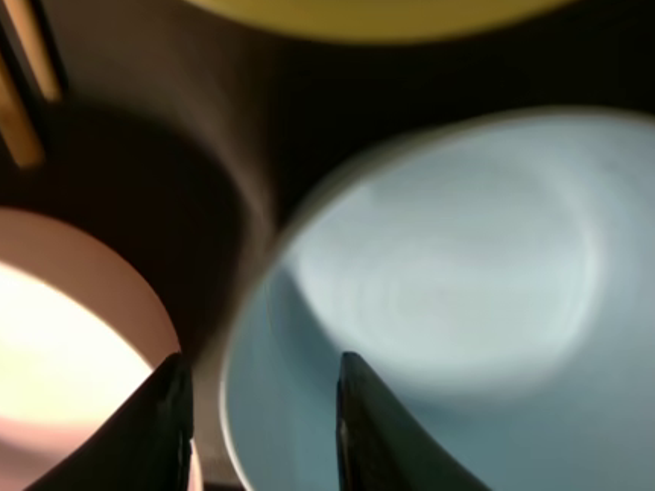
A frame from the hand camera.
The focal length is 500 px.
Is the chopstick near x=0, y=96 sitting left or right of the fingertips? left
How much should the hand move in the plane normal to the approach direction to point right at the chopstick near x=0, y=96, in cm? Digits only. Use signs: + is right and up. [-6.5, 4.7]
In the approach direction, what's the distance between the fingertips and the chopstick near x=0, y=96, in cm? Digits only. 5.2
